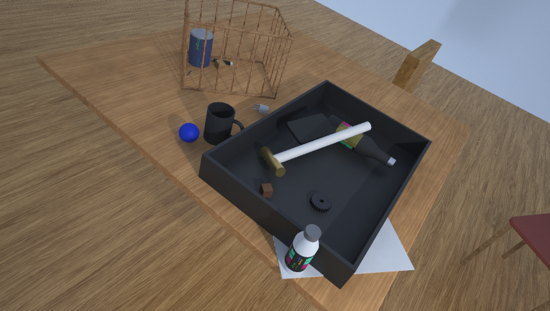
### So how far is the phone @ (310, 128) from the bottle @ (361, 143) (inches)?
6.3 inches.

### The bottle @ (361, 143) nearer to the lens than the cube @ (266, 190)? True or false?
False.

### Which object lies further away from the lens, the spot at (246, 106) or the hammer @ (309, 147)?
The spot at (246, 106).

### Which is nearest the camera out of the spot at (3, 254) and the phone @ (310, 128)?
The phone @ (310, 128).

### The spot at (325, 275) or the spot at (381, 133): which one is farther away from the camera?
The spot at (381, 133).

